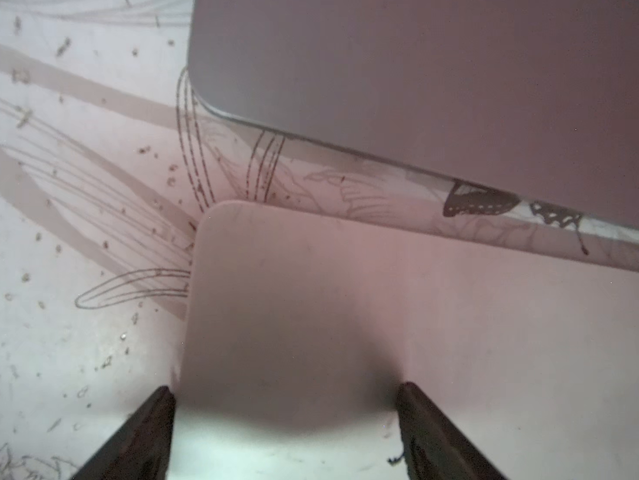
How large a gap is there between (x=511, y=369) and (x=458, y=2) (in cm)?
11.0

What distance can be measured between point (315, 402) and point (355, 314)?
0.03m

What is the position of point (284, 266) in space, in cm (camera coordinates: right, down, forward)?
(-1.0, 0.7, 8.3)

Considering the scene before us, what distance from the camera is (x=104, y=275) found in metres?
0.08

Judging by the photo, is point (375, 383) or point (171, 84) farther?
point (375, 383)

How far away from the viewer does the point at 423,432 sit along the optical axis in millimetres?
84

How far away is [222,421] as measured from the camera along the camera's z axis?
3.50 inches

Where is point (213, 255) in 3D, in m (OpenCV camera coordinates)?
(-0.029, 0.004, 0.077)

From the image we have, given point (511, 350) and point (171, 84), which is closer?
point (171, 84)

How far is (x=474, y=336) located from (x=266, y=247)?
77mm

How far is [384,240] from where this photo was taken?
0.09 m

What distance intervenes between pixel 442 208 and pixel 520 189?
0.02 metres

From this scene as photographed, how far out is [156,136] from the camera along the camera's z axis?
0.253ft

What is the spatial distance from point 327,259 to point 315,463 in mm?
68

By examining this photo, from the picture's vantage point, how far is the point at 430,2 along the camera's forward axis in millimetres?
78

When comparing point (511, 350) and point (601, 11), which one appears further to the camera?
point (511, 350)

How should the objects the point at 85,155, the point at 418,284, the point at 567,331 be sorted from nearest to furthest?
the point at 85,155 → the point at 418,284 → the point at 567,331

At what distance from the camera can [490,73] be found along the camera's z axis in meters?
0.09

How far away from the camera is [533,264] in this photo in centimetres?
10.6

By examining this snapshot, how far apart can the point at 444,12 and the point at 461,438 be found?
0.10m

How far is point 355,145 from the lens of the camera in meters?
0.08

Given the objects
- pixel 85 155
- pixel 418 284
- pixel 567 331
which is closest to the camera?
pixel 85 155

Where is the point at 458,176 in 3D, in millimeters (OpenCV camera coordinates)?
(40, -17, 91)
